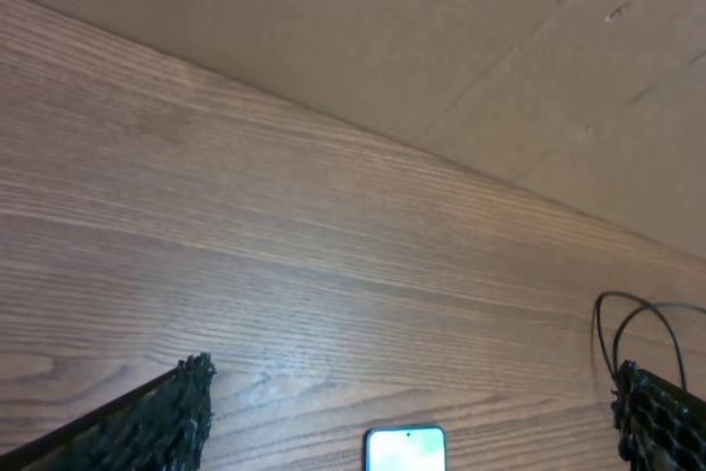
Should the TCP slide left or right to align with the phone?
left
Relative to the claw's center line in the wrist camera, how far up or down is the phone? Write numbers in words.
down: two hundred forty-one millimetres
remaining fingertip advance to the phone? Write numbers in words.
one hundred sixty-seven millimetres
